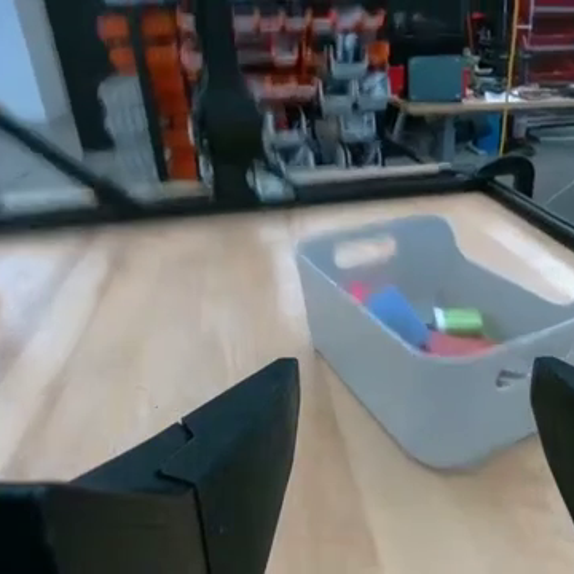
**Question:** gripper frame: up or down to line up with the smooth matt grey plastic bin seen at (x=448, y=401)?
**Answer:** Go down.

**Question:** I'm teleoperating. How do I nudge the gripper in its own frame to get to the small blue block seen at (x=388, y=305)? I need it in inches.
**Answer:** The gripper should go 0.3 in right, 3.6 in down and 10.4 in forward.

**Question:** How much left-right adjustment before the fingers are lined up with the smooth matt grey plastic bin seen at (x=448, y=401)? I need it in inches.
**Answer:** That's 1.2 in right.

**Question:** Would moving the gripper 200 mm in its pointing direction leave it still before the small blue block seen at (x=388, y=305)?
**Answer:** yes

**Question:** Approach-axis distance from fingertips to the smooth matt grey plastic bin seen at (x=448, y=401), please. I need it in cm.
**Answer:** That'd be 12.8 cm.

